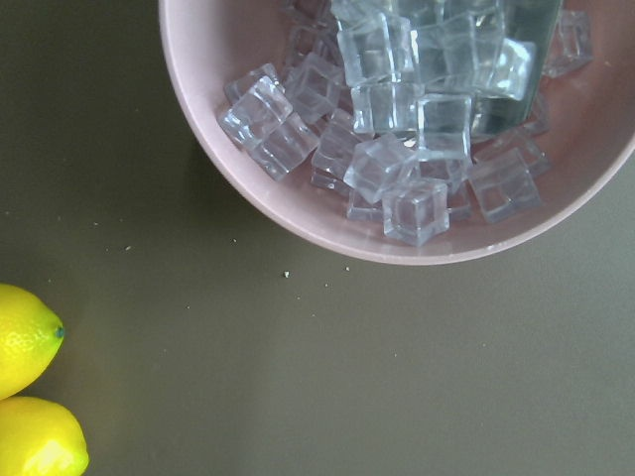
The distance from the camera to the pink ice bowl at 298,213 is twenty centimetres.
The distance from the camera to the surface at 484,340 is twenty-nine centimetres.
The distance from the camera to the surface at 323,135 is twenty-two centimetres.
